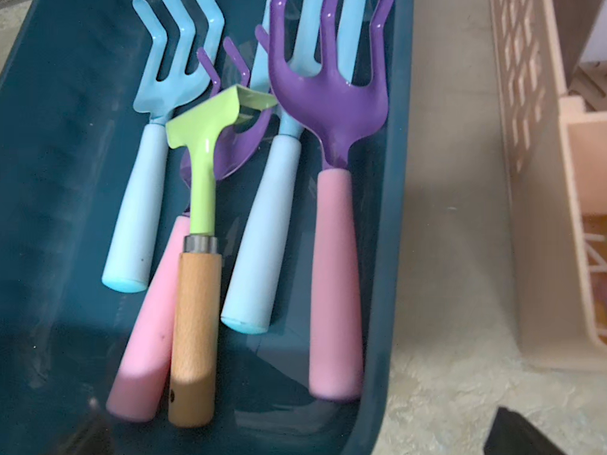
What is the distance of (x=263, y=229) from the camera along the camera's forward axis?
0.217 m

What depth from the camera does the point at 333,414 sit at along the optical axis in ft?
0.654

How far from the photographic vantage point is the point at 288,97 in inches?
8.49

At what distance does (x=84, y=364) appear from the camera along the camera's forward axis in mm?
246

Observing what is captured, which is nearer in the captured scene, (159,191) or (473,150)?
(473,150)

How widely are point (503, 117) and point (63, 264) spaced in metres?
0.287

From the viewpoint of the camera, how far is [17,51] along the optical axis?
254 mm

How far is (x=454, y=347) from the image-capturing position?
7.87 inches

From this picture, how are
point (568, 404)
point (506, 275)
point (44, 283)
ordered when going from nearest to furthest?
1. point (568, 404)
2. point (506, 275)
3. point (44, 283)

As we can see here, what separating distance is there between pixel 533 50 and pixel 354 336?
0.136 m

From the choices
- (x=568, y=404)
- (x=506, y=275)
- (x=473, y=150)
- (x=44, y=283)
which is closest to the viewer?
(x=568, y=404)

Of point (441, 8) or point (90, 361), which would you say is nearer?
point (90, 361)

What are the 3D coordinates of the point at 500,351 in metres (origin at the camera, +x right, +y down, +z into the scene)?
(0.093, 0.054, 0.193)

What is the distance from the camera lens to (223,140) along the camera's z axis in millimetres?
218

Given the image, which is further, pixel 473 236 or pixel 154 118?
pixel 154 118

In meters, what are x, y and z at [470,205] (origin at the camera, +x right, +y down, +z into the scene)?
(0.091, -0.011, 0.220)

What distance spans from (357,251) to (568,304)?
0.108m

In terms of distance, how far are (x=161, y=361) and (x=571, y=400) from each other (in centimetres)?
19.8

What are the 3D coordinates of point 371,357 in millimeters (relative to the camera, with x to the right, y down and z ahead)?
(23, 40, 135)

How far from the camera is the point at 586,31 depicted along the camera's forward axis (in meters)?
0.189

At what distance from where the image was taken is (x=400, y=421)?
0.196 metres

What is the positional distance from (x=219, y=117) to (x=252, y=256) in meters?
0.071

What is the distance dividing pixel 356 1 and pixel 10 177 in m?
0.239
